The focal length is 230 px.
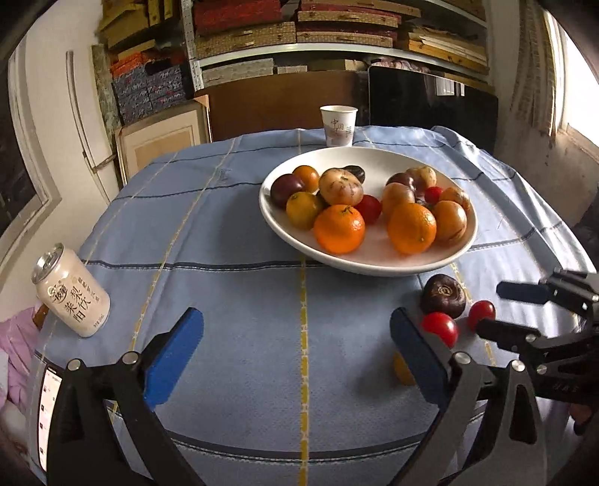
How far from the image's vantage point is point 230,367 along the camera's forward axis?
148 mm

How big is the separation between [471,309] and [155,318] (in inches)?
11.06

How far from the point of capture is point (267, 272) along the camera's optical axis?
8.36 inches

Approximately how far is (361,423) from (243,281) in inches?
6.07

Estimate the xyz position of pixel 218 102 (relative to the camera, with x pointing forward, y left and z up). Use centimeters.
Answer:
(101.7, 42.2, 77.9)

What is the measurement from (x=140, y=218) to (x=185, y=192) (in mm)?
90

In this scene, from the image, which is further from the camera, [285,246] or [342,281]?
[285,246]

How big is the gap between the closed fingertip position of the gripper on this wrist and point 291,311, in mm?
54

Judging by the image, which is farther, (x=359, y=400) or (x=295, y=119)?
(x=295, y=119)

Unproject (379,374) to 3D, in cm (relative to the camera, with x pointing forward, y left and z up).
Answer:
(13.6, -5.8, -8.9)

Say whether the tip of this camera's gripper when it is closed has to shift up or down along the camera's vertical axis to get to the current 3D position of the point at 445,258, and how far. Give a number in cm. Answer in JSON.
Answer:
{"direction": "up", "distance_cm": 2.4}

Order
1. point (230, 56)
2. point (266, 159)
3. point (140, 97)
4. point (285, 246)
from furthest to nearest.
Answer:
point (140, 97) > point (230, 56) > point (266, 159) > point (285, 246)

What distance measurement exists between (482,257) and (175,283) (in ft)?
1.102

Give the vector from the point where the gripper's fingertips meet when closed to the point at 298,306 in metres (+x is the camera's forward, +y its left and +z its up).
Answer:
(0.053, -0.002, -0.014)

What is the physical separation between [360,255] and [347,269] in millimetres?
38

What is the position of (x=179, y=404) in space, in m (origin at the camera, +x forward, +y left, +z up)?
(0.124, 0.087, -0.117)

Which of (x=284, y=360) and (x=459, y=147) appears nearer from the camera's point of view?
(x=284, y=360)

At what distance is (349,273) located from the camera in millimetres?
204

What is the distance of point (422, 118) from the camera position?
3.290 feet

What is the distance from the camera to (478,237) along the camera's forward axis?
222 mm

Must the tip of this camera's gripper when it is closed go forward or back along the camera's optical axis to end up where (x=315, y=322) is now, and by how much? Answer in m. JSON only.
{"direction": "forward", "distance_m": 0.042}

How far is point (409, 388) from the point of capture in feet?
0.405

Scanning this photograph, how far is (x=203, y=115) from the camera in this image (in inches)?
39.67

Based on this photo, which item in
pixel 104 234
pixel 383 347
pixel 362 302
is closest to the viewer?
pixel 383 347

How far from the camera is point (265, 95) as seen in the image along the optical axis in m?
1.020

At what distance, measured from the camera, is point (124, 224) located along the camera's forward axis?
29.1 cm

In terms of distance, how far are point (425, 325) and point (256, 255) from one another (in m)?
0.168
